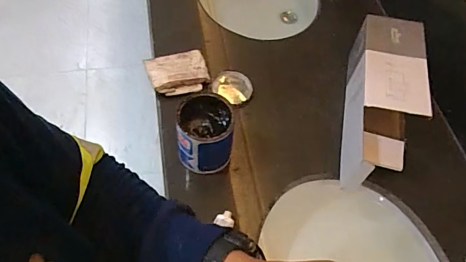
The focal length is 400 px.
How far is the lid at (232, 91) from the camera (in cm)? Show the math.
Edges: (217, 76), (251, 98)
Physical size ≈ 8.8 cm
Size in the image = √((251 - 217)² + (98 - 76)²) = 40 px
Depth = focal length · physical size / size in the image = 400 · 8.8 / 40 = 88.0 cm
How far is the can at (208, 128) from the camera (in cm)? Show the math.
Edges: (204, 92), (204, 174)
Physical size ≈ 14.9 cm
Size in the image = 174 - 92 = 82 px
Depth = focal length · physical size / size in the image = 400 · 14.9 / 82 = 72.7 cm
